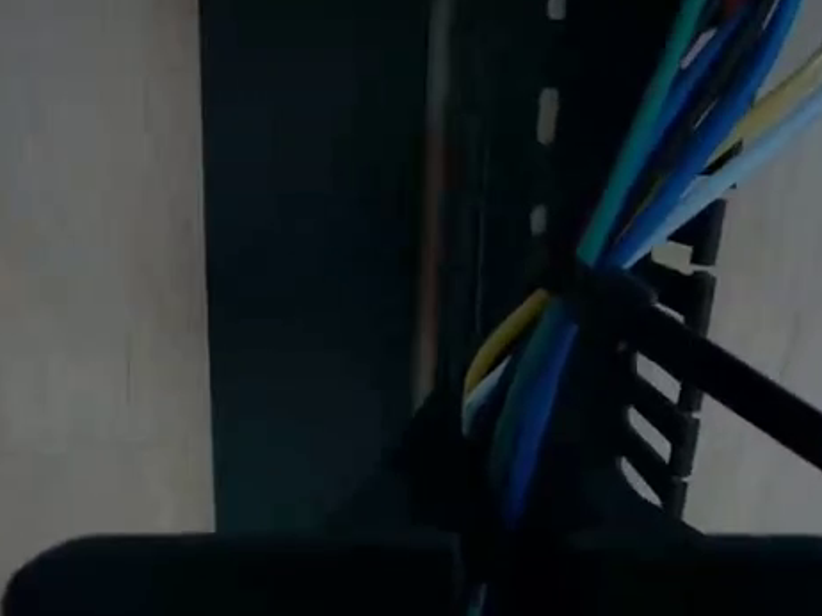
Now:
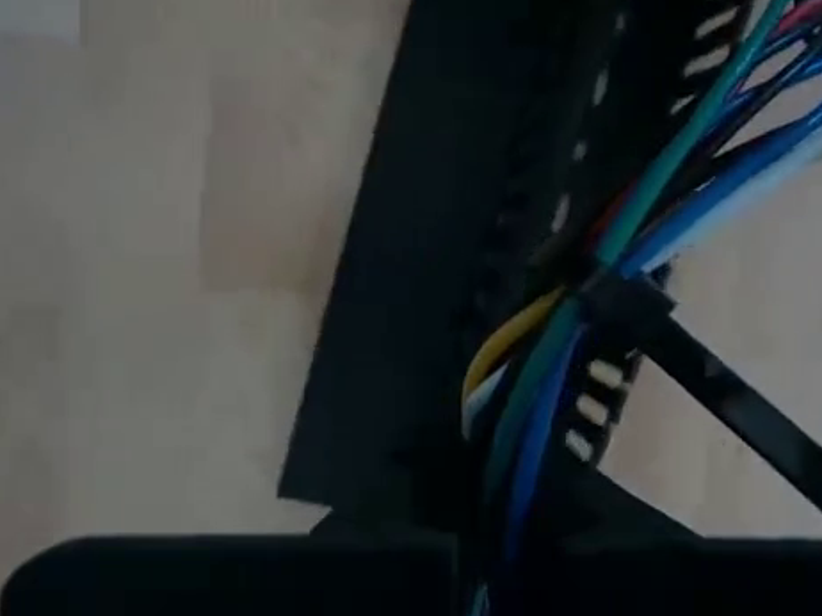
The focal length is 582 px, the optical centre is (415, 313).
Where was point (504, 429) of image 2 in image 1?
on the gripper
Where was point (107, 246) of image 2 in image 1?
out of view
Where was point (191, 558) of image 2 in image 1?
on the gripper
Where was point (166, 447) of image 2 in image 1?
out of view
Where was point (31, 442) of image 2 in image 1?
out of view
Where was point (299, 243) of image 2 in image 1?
out of view
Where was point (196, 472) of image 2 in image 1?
out of view
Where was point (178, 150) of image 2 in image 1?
out of view
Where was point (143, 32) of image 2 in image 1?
out of view
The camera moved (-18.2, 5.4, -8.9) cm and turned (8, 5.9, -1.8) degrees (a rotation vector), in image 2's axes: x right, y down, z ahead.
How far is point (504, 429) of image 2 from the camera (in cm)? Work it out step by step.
Match in image 1: it moves with the camera, so can't triangulate
Estimated depth ≈ 8.4 cm
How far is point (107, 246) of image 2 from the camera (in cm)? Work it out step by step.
Match in image 1: out of view, so can't triangulate
Estimated depth ≈ 20.7 cm
